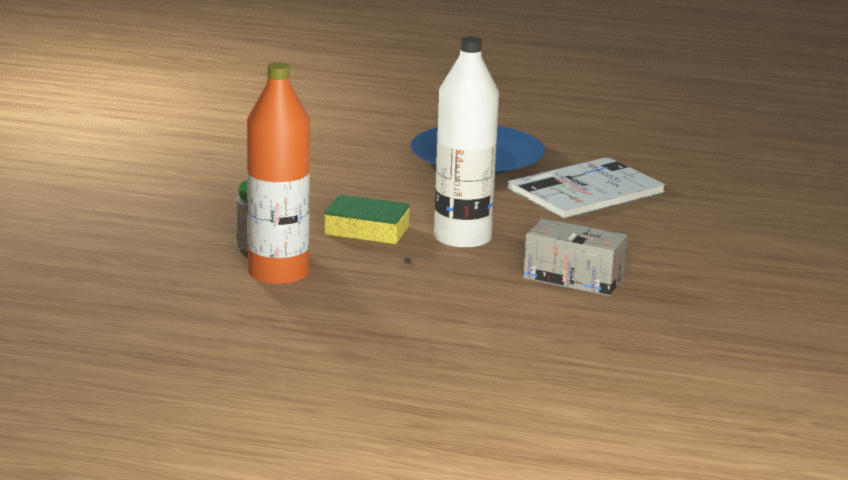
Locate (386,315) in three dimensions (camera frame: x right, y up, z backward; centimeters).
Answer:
(-5.2, -10.4, -256.9)

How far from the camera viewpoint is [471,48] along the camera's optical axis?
106.20 inches

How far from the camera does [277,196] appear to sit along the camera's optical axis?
8.531 feet

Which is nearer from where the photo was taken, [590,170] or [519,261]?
[519,261]

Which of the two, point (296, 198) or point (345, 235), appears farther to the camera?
point (345, 235)

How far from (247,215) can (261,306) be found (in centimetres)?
18.5

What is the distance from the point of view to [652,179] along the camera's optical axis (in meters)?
3.03

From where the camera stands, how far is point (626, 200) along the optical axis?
9.767 feet

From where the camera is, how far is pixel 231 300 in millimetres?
2598

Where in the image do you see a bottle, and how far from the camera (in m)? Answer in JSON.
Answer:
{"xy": [278, 182], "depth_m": 2.592}

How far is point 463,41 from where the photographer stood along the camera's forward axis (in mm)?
2699

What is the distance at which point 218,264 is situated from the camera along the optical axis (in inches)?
106.58

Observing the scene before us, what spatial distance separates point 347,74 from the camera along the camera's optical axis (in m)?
3.52

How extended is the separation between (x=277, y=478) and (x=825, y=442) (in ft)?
2.21

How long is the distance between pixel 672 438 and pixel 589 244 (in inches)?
17.15

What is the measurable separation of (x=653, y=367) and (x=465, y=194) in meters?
0.46

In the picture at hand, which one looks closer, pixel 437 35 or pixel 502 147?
pixel 502 147

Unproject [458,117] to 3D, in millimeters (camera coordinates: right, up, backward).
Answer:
(50, 179, -2712)

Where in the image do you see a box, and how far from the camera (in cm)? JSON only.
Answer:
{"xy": [575, 256], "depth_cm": 264.7}
